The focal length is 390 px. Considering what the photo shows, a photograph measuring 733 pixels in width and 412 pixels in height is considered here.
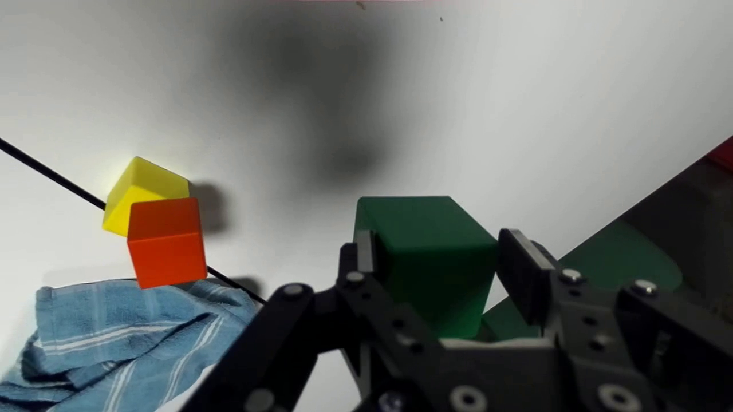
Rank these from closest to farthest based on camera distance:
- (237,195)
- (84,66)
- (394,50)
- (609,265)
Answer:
(84,66), (394,50), (237,195), (609,265)

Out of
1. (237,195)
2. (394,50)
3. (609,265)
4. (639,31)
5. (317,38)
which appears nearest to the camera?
(317,38)

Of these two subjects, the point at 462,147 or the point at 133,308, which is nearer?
the point at 133,308

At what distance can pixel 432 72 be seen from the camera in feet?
1.33

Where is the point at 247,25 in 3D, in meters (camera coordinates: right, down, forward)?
(-0.093, -0.147, 0.321)

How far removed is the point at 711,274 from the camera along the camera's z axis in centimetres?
112.4

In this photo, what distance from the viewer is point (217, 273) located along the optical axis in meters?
0.45

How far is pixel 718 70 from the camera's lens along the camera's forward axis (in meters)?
0.57

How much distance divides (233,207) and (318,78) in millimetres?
160

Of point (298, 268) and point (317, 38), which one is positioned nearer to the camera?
point (317, 38)

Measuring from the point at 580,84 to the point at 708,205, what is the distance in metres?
1.03

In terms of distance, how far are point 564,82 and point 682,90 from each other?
240 millimetres

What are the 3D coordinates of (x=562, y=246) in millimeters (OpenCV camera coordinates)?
(363, 74, 705)

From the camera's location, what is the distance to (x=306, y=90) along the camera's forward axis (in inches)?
14.52

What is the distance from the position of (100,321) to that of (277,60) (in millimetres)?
320

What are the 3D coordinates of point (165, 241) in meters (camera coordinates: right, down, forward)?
(-0.144, 0.026, 0.289)

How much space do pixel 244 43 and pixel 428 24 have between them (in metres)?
0.17

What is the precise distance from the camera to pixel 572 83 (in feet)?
1.59

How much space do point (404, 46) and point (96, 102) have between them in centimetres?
27.1

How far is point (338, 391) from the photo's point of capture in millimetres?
705

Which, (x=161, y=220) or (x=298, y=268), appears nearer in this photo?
(x=161, y=220)

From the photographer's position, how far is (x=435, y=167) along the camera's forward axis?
483 millimetres

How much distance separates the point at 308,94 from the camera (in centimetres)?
37.3
